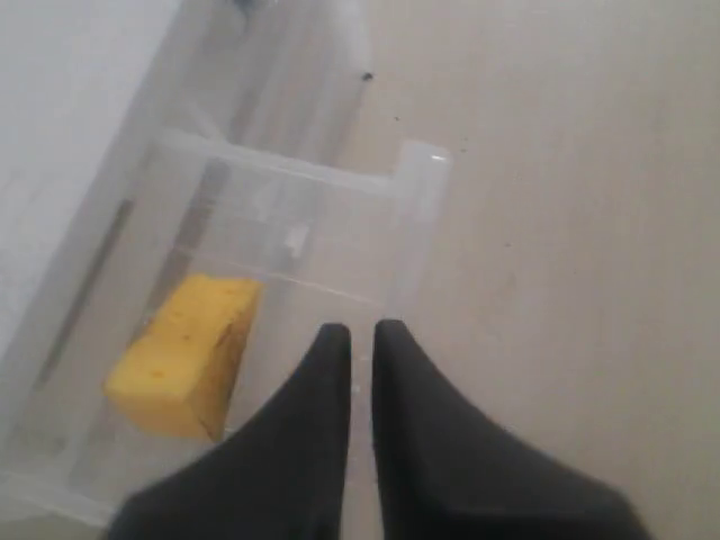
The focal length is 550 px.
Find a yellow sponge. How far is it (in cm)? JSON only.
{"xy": [171, 383], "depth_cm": 20.0}
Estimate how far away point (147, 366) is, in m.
0.204
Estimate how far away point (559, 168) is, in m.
0.405
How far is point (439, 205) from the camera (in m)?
0.412
